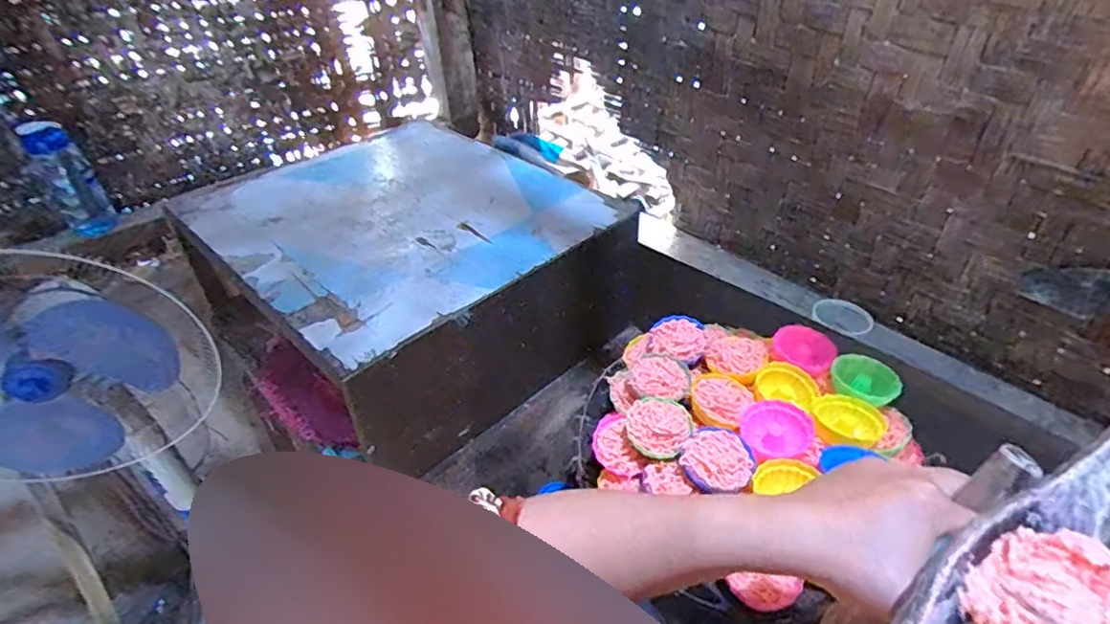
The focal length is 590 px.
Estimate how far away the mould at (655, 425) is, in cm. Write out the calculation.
Endpoints: (625, 428), (694, 428)
True size ≈ 6.4 cm
Apparent size = 694 - 625 = 69 px
Depth = focal length · true size / apparent size = 590 · 6.4 / 69 = 54.7 cm
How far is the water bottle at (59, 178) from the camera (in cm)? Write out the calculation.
Endpoints: (25, 122), (103, 233)
True size ≈ 24.4 cm
Apparent size = √((103 - 25)² + (233 - 122)²) = 136 px
Depth = focal length · true size / apparent size = 590 · 24.4 / 136 = 105.9 cm
